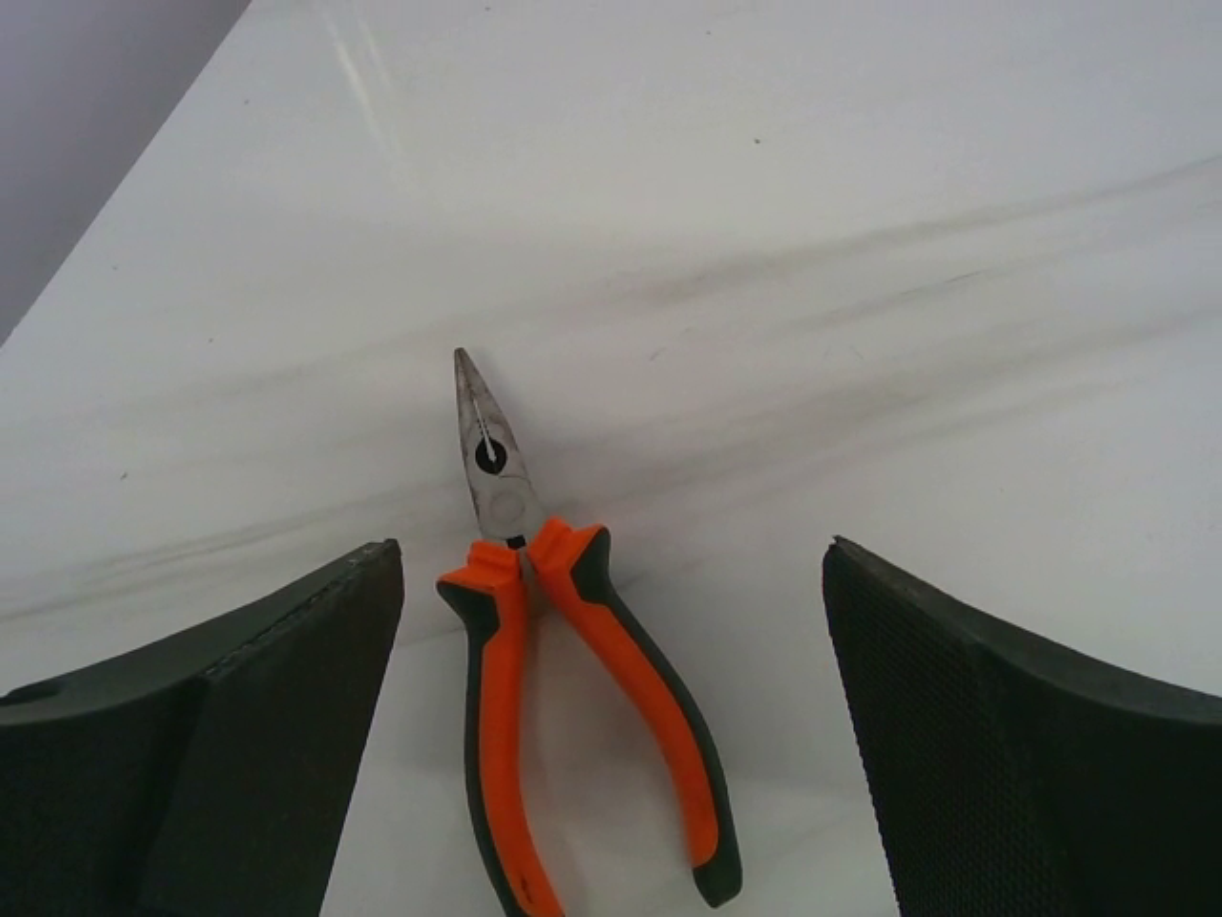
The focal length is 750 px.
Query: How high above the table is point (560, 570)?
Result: 1.0 in
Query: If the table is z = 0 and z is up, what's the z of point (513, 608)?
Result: 0.9 in
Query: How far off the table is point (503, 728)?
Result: 0.9 in
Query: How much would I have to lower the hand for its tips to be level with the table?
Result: 2.5 in
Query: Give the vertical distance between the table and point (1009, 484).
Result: 0.0 in
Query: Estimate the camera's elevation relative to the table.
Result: 8.0 in
